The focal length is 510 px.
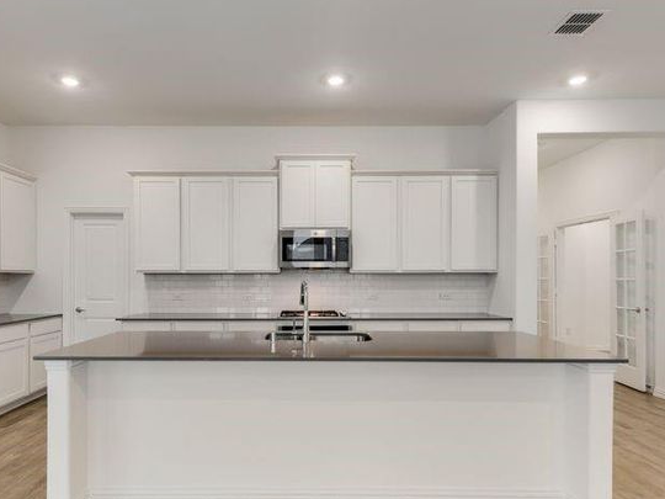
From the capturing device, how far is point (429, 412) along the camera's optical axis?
2.93m

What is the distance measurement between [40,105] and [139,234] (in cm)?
161

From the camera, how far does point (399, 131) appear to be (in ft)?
19.8

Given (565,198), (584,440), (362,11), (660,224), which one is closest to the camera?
(584,440)

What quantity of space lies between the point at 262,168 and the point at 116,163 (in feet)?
5.60

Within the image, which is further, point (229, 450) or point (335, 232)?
point (335, 232)

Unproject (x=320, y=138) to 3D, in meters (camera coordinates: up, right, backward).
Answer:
(1.26, -0.15, -5.95)

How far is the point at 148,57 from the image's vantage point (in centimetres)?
403

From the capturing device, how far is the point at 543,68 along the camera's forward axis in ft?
14.7

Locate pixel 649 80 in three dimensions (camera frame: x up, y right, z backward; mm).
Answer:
(1489, 2814, -4827)

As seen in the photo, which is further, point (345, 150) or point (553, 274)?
point (553, 274)

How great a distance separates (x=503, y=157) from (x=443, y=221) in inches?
35.3

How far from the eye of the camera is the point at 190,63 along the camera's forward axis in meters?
4.16

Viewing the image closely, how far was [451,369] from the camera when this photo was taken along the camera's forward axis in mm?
2945

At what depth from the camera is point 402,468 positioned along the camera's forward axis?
2.90 m

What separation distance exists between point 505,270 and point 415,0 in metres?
2.98

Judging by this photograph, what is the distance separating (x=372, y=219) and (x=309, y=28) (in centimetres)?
233

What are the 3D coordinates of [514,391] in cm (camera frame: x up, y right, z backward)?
(-83, 104, -296)

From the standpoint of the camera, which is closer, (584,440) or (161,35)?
(584,440)

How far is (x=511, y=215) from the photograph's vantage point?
526 cm

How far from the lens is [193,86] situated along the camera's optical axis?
4666 mm

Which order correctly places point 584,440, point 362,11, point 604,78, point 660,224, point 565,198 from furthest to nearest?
point 565,198
point 660,224
point 604,78
point 362,11
point 584,440

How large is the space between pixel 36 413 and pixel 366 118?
179 inches
